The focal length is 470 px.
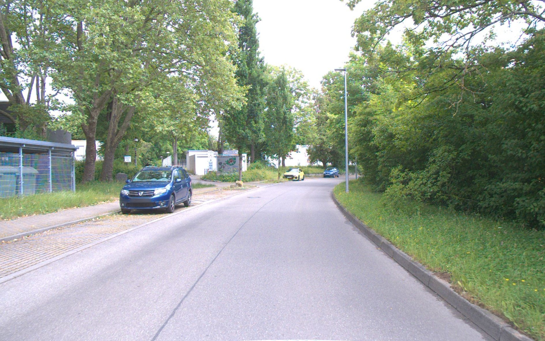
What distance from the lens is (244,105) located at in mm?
33769

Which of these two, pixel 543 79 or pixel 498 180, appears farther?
pixel 498 180

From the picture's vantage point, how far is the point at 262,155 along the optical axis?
70613 millimetres

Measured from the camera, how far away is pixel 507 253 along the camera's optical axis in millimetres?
6768

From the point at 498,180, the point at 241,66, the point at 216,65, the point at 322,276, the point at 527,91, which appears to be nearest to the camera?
the point at 322,276

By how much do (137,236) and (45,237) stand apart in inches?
80.6

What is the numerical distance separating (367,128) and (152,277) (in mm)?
17802

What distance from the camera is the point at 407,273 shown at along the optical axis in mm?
7271

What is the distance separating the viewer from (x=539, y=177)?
10.0m

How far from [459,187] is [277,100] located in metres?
36.5

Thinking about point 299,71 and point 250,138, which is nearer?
point 250,138

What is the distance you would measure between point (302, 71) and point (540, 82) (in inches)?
2562

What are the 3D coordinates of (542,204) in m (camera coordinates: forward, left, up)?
(8.79, -5.13, -0.62)

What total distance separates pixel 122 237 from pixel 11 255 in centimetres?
246

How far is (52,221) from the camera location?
1316cm

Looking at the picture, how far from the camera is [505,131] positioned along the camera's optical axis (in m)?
9.93

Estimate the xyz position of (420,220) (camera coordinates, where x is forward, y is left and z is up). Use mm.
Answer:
(10189, -3259, -1054)

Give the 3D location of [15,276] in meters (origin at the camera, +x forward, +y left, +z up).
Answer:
(6.70, 3.68, -1.44)

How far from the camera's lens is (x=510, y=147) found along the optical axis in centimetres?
963

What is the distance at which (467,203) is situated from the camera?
38.7 feet

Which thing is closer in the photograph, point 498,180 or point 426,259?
point 426,259

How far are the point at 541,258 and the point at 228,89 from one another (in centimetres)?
2166

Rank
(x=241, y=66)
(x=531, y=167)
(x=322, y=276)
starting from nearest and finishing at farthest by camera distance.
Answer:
1. (x=322, y=276)
2. (x=531, y=167)
3. (x=241, y=66)
